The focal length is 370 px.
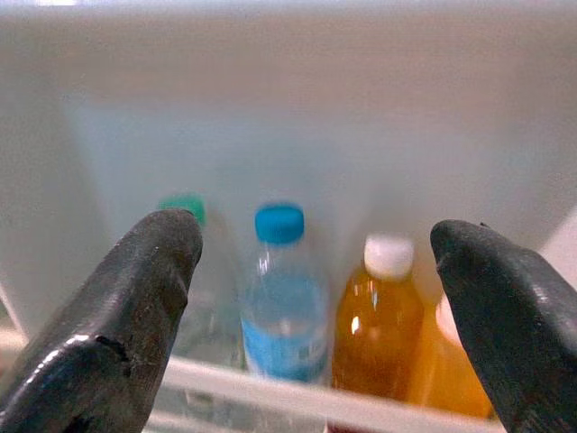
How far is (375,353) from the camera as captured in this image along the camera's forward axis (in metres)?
0.232

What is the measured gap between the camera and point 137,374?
2.41 inches

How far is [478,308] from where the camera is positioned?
79 mm

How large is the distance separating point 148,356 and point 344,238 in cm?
18.9

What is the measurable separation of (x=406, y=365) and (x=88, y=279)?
22.1 centimetres

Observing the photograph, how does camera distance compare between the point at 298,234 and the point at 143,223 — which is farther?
the point at 298,234

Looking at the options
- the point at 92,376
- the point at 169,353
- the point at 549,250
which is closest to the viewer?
the point at 92,376

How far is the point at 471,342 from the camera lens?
3.16 inches

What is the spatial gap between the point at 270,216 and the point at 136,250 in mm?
150

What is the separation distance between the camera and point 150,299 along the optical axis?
64 millimetres

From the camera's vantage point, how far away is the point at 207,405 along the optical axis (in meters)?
0.273

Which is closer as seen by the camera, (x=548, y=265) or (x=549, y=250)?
(x=548, y=265)

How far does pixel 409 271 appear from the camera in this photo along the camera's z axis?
0.223 metres

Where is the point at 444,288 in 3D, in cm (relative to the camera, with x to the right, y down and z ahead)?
(4.2, 2.0, 9.5)

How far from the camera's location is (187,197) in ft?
0.832

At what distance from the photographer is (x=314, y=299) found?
24.2 centimetres

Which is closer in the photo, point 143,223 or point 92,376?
point 92,376

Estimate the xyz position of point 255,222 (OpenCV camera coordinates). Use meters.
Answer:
(-0.019, 0.005, 0.223)

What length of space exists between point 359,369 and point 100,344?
8.55 inches

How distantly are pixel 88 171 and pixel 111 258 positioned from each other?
0.229 metres

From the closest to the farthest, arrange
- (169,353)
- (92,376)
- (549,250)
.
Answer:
(92,376)
(169,353)
(549,250)

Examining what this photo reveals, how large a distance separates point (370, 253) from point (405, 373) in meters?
0.086

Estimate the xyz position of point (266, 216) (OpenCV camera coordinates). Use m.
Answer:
(-0.012, 0.001, 0.220)
